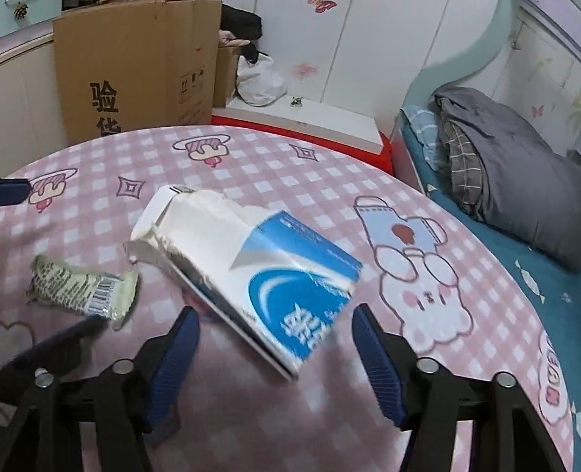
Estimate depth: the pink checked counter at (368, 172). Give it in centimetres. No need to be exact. ~26 centimetres.
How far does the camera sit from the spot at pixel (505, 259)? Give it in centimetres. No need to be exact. ~69 centimetres.
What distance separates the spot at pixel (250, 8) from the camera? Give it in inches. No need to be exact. ~38 inches.
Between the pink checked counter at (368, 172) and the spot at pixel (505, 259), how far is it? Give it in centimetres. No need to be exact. ~73 centimetres.
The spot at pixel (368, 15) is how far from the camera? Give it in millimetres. ~929 millimetres.
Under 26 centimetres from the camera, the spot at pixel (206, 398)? Yes.
